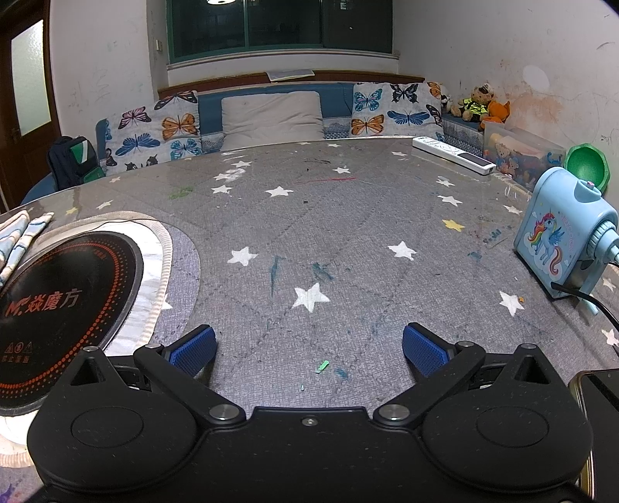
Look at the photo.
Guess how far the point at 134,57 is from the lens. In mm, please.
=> 1300
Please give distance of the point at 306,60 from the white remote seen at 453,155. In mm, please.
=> 2325
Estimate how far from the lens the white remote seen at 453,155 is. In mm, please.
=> 424
